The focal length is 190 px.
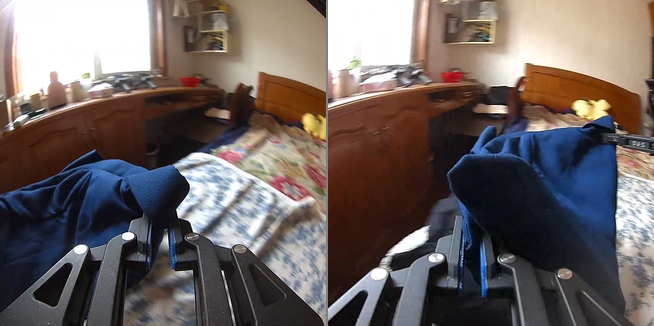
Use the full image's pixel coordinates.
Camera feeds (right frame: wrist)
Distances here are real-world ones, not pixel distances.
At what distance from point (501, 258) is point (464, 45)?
231.6cm

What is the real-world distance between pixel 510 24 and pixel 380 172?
2.038 m

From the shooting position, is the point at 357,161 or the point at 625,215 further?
the point at 357,161

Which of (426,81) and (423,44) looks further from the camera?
(423,44)

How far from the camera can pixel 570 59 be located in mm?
1721

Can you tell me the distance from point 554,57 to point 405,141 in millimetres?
1828

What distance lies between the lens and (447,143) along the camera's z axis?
1324 mm

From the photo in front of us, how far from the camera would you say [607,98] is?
170.7 centimetres

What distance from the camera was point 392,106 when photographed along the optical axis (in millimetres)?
672

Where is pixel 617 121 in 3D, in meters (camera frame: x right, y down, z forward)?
(1.454, -0.489, 1.728)

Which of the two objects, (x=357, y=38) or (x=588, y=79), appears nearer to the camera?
(x=357, y=38)

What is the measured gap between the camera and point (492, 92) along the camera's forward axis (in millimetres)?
1859

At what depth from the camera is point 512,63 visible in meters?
1.888

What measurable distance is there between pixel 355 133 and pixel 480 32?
1.757 meters

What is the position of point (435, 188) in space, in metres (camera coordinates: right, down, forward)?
(-0.383, 0.176, 1.230)

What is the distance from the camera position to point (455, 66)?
1.995 m

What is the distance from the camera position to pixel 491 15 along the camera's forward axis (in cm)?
150.7
